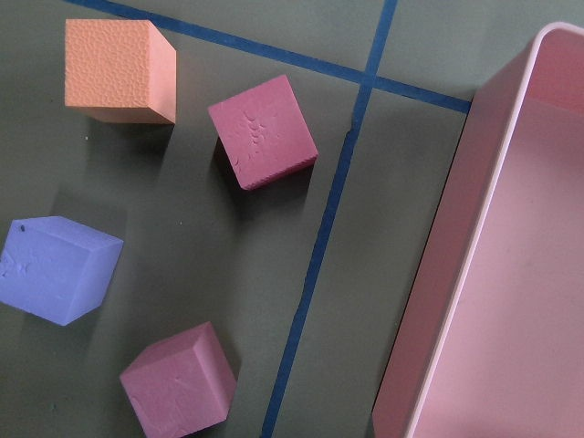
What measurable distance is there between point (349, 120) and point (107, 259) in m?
0.227

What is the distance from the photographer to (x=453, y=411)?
36.3 centimetres

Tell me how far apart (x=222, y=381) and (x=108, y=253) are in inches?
5.32

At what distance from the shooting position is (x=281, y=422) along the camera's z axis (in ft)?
1.202

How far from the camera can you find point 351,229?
1.171 feet

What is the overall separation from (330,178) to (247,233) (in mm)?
84

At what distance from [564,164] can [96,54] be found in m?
0.374

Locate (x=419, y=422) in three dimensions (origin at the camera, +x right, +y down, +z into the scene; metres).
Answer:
(0.109, 0.176, 0.363)

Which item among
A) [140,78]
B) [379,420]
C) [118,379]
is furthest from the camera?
[118,379]

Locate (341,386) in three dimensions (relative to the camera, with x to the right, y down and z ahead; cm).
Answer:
(4.2, 14.6, 36.4)

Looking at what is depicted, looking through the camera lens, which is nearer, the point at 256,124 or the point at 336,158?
the point at 256,124

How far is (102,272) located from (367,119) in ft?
0.816

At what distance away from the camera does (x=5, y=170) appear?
0.356 meters

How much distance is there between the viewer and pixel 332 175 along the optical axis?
355 mm

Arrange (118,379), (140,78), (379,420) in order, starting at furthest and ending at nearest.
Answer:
(118,379)
(379,420)
(140,78)

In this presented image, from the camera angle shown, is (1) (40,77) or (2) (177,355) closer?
(2) (177,355)

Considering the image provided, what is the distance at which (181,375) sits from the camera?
1.002 ft

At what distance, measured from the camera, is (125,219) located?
1.174ft

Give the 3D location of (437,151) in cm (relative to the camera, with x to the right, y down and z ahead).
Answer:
(12.1, -5.6, 35.3)

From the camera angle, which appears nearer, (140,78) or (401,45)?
(140,78)

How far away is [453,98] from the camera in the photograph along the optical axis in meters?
0.351

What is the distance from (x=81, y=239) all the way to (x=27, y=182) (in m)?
0.089

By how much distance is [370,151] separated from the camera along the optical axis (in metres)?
0.353
